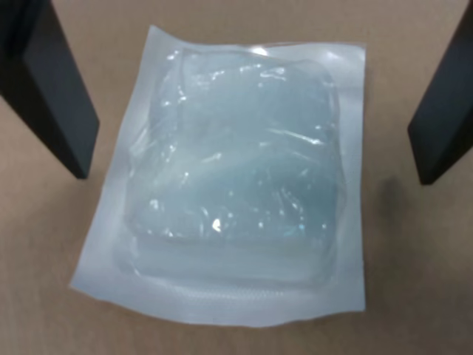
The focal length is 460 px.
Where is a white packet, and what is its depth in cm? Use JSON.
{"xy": [227, 222], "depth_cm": 10.1}
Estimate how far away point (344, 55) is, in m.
0.15
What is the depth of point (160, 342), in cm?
11.1
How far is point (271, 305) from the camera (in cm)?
11.4
